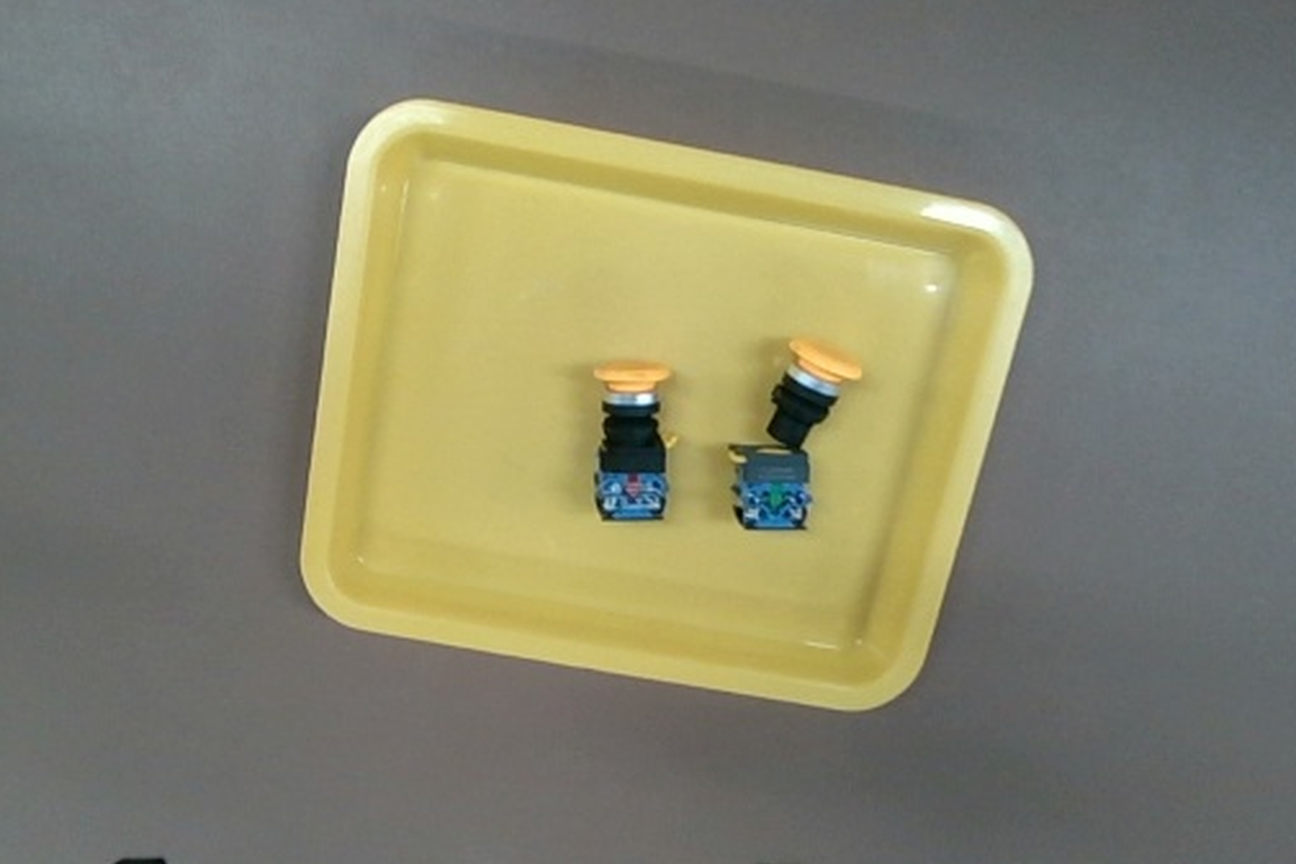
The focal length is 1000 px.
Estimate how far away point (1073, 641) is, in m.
0.547
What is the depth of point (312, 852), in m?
0.589
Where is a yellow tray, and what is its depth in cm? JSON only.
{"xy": [459, 371], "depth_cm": 51.8}
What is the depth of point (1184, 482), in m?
0.524
